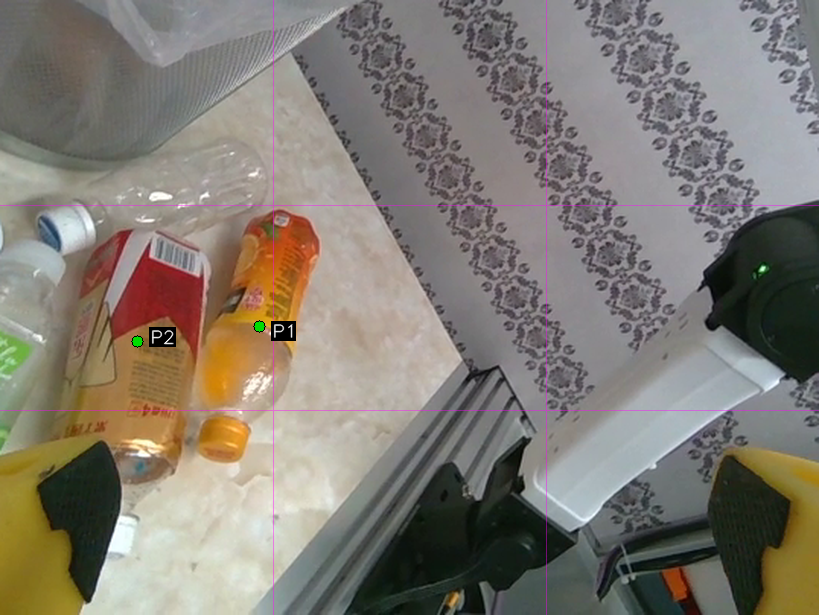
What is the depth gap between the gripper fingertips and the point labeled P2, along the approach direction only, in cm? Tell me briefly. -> Roughly 20.4 cm.
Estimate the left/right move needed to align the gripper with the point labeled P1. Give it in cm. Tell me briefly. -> 10.6 cm to the left, more or less.
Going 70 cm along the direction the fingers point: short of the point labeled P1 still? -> No
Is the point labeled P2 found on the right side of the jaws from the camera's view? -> No
